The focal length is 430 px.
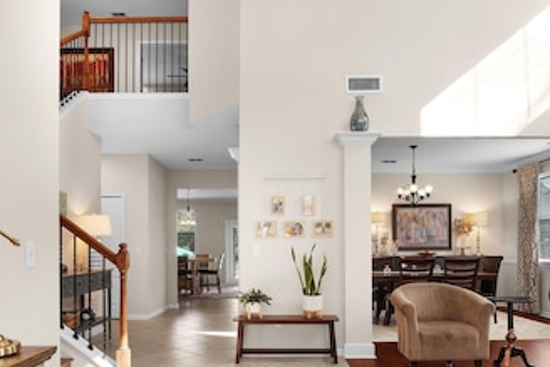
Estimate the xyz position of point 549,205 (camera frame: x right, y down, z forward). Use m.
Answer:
(4.84, 0.44, 7.49)

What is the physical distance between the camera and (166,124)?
6.32 m

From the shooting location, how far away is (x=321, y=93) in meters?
4.97

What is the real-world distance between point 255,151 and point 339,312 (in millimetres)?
2013

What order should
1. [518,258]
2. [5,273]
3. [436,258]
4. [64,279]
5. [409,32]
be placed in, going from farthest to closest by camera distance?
[518,258], [436,258], [409,32], [64,279], [5,273]

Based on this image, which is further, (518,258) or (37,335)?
(518,258)

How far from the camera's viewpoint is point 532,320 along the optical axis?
257 inches

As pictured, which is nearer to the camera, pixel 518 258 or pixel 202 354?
pixel 202 354

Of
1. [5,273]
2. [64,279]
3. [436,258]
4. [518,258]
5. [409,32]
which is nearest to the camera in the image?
[5,273]

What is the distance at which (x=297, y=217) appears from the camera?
474 cm

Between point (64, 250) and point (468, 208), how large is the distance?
24.0ft

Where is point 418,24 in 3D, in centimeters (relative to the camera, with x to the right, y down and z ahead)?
(161, -172, 509)

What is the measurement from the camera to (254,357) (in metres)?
4.40

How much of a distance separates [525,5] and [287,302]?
4264mm

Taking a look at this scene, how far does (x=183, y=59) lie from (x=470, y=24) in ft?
16.2

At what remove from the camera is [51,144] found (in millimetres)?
2266

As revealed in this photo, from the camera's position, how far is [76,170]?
5.76m

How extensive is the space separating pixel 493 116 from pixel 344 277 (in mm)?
2479

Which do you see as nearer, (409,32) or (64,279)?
(64,279)

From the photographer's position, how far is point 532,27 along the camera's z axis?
5.08 metres

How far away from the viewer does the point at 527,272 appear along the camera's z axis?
24.4ft

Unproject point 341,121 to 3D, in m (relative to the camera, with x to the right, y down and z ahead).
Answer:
(0.75, -0.64, 4.93)

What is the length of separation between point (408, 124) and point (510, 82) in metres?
1.24
